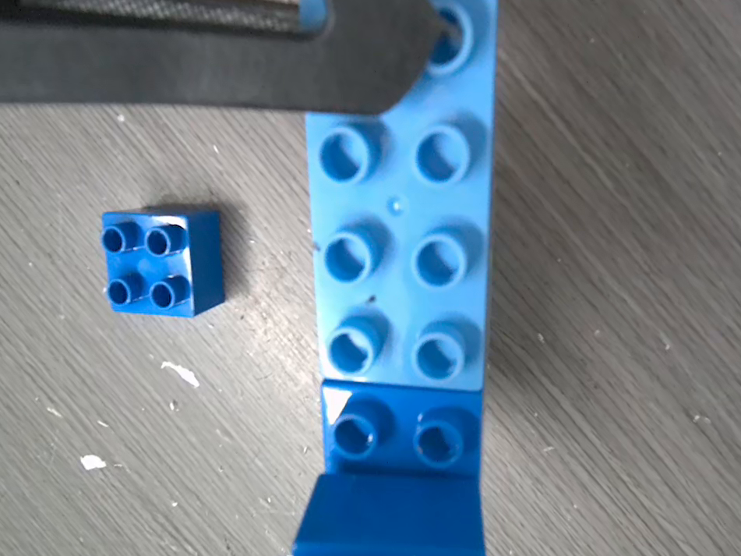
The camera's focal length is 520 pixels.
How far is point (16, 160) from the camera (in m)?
0.193
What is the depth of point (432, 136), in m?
0.079
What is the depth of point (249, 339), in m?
0.189
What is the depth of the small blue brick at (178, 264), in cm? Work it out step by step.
Real span ≈ 3.6 cm
Opposite edges: (107, 264), (221, 264)
Span in pixels = 221 - 107 = 114 px
Distance = focal length * real span / span in pixels = 520 * 3.6 / 114 = 16.4 cm
